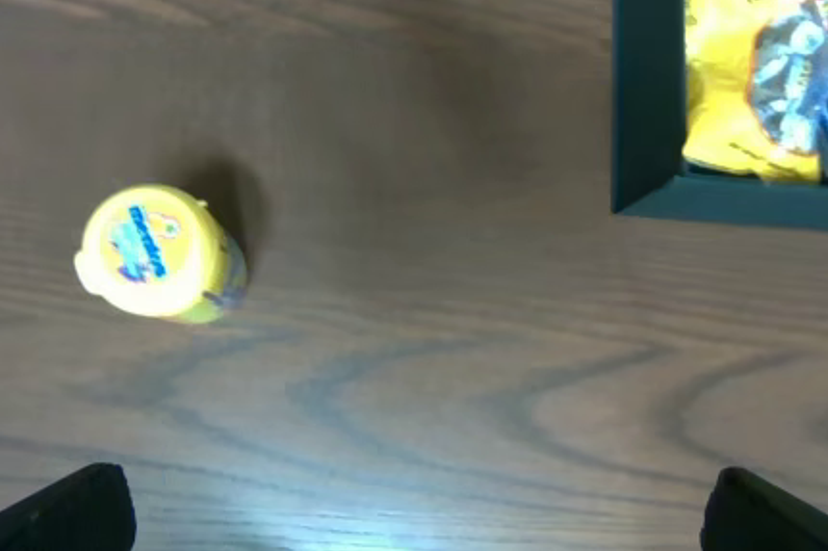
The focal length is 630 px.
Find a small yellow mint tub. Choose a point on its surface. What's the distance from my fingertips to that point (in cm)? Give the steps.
Where the fingertips would meet: at (406, 500), depth: about 9.5 cm
Small yellow mint tub: at (158, 259), depth: about 26.0 cm
Forward = object depth - fingertip depth = 26.0 - 9.5 = 16.5 cm
Right of the fingertips: about -10.5 cm
Down from the fingertips: about -4.2 cm
Total distance = sqrt(forward^2 + right^2 + down^2) = sqrt(16.5^2 + (-10.5)^2 + (-4.2)^2) = 20.0 cm
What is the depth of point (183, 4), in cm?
37.3
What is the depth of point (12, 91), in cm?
35.7
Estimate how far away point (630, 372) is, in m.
0.36
